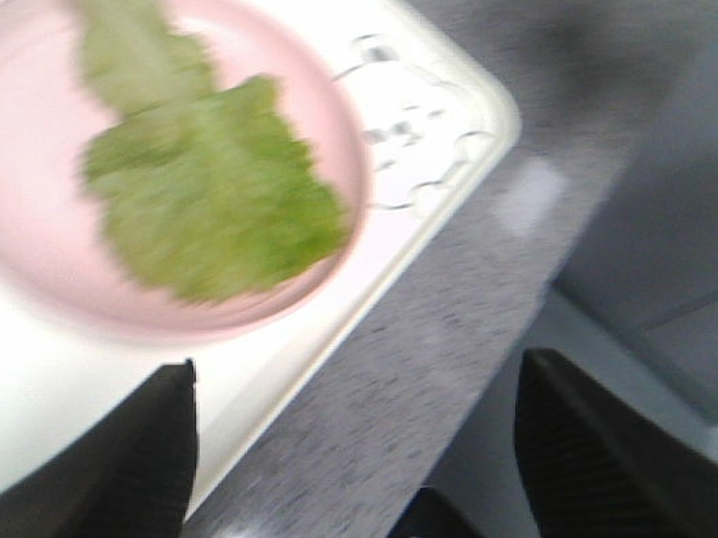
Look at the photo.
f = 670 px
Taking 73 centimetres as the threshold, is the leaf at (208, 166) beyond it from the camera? no
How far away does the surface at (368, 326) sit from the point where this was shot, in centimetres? 34.1
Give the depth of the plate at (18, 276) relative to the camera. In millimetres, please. 275
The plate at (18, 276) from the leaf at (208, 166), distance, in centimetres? 9.3
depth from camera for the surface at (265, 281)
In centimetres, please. 31.2
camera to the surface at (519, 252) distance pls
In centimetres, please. 40.0
